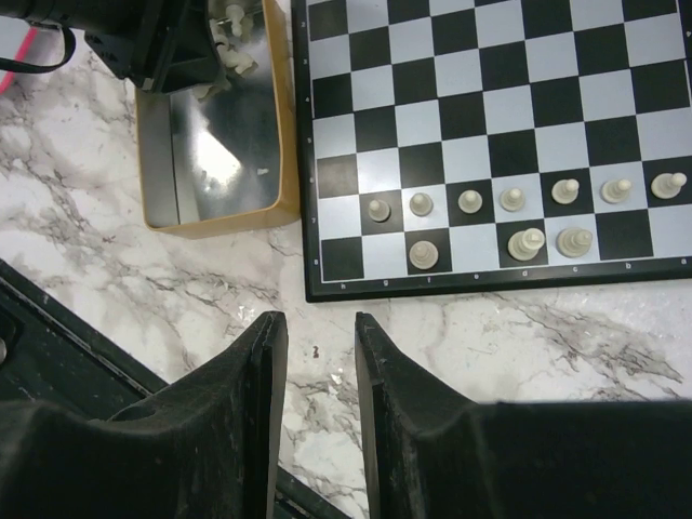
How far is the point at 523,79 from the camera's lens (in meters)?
0.33

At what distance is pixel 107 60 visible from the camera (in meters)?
0.30

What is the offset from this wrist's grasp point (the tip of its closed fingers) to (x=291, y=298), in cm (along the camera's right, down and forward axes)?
(-3.5, 1.2, 22.5)

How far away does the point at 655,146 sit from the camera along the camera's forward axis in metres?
0.31

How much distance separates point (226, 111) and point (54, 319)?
0.25 metres

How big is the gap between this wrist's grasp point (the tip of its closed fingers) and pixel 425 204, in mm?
200

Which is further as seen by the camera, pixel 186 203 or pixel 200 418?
pixel 186 203

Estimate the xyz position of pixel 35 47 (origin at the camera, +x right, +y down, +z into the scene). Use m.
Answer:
(-0.312, -0.213, 0.461)

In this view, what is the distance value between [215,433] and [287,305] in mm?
312

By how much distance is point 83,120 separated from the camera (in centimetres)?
43.9

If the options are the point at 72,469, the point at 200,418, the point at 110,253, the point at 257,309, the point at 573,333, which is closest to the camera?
the point at 72,469

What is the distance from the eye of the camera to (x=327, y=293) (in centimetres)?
35.1

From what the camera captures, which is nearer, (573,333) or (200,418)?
(200,418)

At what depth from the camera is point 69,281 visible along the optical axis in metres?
0.43

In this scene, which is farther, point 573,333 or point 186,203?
point 186,203

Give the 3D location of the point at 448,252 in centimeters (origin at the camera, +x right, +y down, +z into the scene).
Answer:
(7.1, -0.5, 33.2)

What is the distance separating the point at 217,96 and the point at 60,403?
0.31 metres

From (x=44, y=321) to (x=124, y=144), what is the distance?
0.18 m

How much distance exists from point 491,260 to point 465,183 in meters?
0.06

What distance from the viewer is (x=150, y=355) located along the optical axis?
15.78 inches

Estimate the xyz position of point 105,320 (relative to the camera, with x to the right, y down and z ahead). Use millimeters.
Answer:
(-216, 55, 414)

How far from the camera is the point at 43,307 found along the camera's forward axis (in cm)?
43.4

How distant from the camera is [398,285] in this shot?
33.8cm

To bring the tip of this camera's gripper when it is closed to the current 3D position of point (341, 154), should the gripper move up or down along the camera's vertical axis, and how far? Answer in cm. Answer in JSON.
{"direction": "up", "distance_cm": 10.0}

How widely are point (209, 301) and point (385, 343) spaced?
12.04 inches

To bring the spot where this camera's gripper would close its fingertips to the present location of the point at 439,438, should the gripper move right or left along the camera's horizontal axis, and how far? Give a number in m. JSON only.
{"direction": "right", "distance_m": 0.017}

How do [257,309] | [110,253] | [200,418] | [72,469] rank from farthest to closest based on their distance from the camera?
[110,253], [257,309], [200,418], [72,469]
